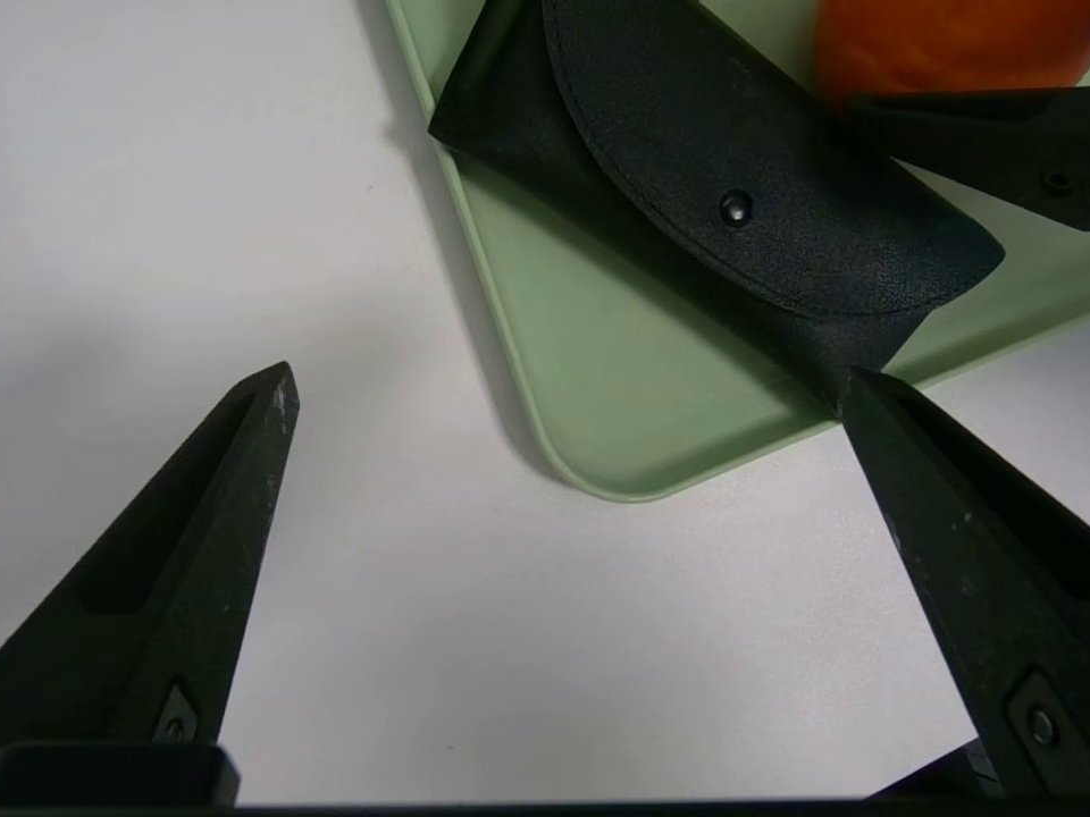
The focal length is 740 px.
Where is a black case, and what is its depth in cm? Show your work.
Position in the image: (613, 100)
Edge pixels: (650, 270), (783, 74)
Size in the image = √((783 − 650)² + (270 − 74)²) = 237 px
Physical size ≈ 6.4 cm
Depth = focal length × physical size / size in the image = 740 × 6.4 / 237 = 20.0 cm
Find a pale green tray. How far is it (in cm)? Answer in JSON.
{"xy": [659, 401], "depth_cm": 24.0}
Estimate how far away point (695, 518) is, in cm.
24.7
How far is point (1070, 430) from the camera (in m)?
0.280
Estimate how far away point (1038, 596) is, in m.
0.075
